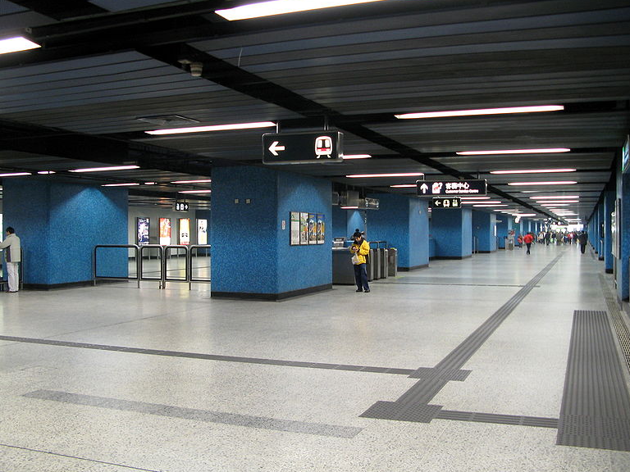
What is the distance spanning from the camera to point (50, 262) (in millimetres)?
14649

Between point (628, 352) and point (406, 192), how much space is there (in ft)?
45.7

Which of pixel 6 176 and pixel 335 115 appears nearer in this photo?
pixel 335 115

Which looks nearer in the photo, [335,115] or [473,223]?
[335,115]

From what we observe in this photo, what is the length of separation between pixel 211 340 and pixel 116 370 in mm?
1785

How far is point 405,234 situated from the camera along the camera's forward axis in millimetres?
21426

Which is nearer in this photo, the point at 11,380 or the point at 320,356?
the point at 11,380

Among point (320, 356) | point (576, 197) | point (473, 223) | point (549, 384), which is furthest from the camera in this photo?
point (473, 223)

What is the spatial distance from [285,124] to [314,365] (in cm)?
317

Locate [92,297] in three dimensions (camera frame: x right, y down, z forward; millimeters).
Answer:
(-4653, 1294, 12755)

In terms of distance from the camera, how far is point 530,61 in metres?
4.98

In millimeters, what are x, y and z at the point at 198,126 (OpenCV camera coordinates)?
(-1523, -1427, 7951)

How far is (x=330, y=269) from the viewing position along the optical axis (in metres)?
14.9

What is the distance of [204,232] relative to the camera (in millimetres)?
36959

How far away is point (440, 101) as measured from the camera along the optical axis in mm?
6439

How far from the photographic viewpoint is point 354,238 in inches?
569

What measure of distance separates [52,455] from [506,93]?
198 inches

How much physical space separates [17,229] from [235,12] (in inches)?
515

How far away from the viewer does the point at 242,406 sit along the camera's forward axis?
470 centimetres

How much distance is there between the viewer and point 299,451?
3.74 metres

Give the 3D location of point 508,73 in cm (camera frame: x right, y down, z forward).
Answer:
(169, -142, 533)

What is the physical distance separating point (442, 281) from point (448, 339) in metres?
9.26

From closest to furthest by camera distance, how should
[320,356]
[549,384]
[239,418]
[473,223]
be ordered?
[239,418], [549,384], [320,356], [473,223]
